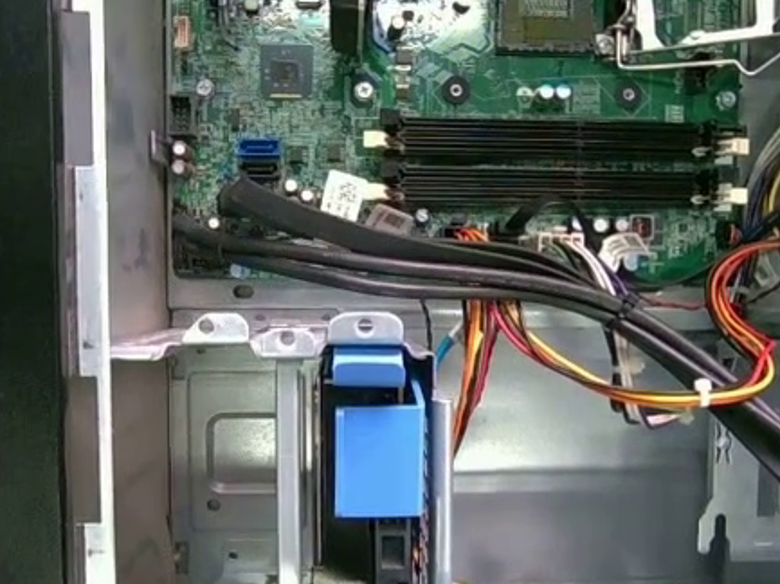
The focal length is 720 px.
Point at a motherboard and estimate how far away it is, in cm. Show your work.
Pixel: (393, 62)
Endpoints: (170, 90), (737, 90)
Apparent size = 737 - 170 = 567 px
Real size ≈ 24.3 cm
Depth = focal length * real size / apparent size = 720 * 24.3 / 567 = 30.9 cm
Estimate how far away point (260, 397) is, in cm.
31.8
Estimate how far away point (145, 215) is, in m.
0.26
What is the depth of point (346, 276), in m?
0.23
